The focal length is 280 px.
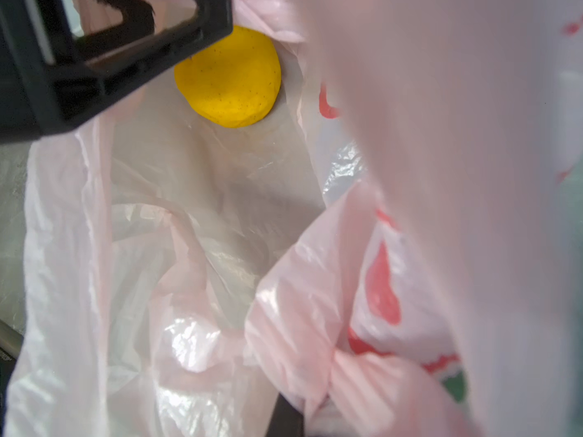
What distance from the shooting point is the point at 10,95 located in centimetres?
6.6

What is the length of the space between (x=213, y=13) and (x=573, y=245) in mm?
202

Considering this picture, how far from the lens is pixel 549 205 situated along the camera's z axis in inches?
5.41

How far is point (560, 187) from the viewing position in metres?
0.14

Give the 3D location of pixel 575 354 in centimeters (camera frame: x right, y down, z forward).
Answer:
(14.2, 6.3, 13.2)

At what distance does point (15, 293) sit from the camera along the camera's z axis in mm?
371

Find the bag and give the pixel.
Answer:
(177, 248)

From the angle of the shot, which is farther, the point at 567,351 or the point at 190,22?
the point at 567,351

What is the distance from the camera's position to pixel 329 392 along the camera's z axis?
7.4cm

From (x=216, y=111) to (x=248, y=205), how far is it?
0.07 m

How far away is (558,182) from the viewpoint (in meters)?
0.14

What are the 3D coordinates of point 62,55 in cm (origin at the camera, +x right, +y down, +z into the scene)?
(-5.8, -3.9, 7.3)

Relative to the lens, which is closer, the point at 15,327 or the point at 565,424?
the point at 565,424

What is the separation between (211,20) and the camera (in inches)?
4.31

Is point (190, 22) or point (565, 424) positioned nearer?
point (190, 22)

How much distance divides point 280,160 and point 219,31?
114mm

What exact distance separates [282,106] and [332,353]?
0.638 ft

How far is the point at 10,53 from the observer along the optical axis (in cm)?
6.3
